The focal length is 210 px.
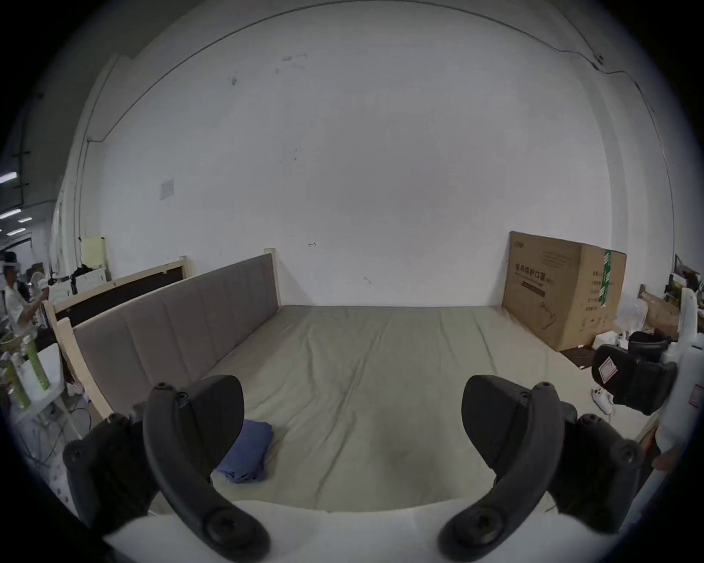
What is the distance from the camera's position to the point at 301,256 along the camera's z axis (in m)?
1.247

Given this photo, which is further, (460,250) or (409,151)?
(460,250)

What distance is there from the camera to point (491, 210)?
103.1 cm

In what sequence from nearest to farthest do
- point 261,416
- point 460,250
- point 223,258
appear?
point 261,416 → point 460,250 → point 223,258

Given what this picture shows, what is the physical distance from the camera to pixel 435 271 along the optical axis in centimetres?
117.4

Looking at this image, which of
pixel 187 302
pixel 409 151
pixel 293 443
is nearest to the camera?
pixel 293 443

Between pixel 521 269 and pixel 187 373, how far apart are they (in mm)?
1656

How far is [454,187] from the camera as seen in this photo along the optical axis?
103.1cm

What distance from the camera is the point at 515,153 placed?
889 mm

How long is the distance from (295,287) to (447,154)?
1.237m

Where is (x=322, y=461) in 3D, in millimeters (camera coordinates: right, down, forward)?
(-66, 403, 352)

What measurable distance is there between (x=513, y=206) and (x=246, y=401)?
64.75 inches

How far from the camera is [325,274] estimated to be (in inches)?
49.59

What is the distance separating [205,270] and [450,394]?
5.610 feet

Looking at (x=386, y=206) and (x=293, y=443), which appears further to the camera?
(x=386, y=206)

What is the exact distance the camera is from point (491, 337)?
2.637 ft

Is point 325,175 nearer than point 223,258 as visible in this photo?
Yes

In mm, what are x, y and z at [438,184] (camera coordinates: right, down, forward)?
(489, -558, 1040)

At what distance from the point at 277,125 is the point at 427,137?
0.930m

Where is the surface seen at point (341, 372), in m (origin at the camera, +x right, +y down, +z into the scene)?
(-0.037, 0.311, 0.673)

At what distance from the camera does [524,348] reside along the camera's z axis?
67.9 cm

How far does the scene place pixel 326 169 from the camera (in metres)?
1.090

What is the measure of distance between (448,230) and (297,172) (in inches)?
37.57
